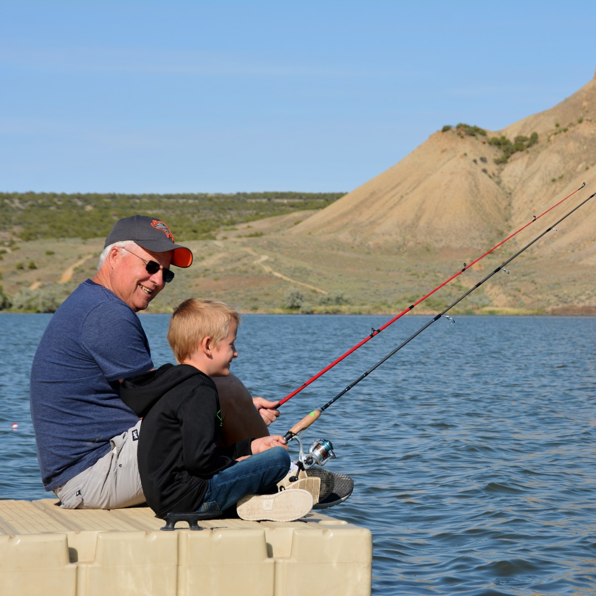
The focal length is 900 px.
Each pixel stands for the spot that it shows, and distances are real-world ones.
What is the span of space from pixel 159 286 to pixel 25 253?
73.4 m

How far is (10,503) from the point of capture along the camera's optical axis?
184 inches

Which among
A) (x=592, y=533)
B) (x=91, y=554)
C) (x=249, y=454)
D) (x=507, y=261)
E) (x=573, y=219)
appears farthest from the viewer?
(x=573, y=219)

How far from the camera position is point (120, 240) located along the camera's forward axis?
4.37 meters

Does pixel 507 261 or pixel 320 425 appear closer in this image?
pixel 507 261

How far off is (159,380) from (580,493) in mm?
5240

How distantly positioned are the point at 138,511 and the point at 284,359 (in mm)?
18884

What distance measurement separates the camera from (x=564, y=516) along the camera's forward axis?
285 inches

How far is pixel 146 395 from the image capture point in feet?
13.4

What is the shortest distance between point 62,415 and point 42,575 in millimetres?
802

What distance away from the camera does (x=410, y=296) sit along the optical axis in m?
62.8

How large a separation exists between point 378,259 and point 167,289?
70.2 feet

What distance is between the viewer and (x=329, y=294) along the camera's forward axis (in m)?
61.7

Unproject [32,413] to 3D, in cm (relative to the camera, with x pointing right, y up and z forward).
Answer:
(-127, -55, 431)

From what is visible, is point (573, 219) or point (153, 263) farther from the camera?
point (573, 219)

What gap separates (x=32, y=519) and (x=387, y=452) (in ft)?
20.4

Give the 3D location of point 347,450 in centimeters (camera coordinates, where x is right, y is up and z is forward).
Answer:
(55, -169, 999)

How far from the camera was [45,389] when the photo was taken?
4141mm

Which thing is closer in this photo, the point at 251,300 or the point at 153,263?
the point at 153,263

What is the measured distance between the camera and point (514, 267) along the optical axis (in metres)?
69.8

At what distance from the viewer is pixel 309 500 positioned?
4.09 m

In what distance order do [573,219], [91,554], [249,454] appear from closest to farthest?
1. [91,554]
2. [249,454]
3. [573,219]

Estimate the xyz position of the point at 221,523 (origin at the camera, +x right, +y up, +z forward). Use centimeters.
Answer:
(-35, -104, 414)
